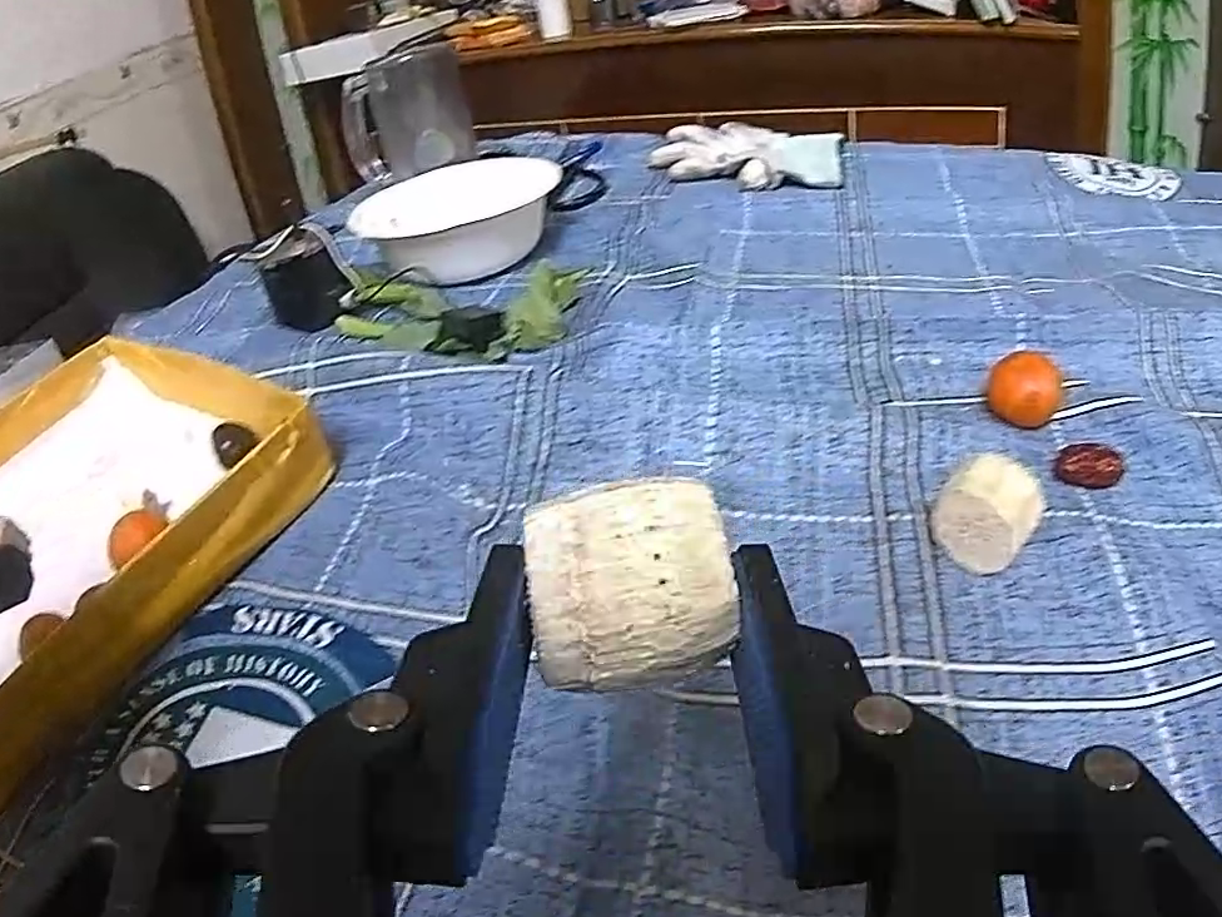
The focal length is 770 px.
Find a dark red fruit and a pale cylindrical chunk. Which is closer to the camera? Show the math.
Dark red fruit: at (1088, 465), depth ≈ 26.8 cm
Pale cylindrical chunk: at (631, 603), depth ≈ 10.5 cm
Compare the depths: 10.5 < 26.8
Closer: pale cylindrical chunk
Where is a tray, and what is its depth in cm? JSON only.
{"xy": [134, 628], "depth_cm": 24.7}
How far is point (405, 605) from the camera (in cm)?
27.4
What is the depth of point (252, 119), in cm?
136.8
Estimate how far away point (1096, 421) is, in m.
0.301
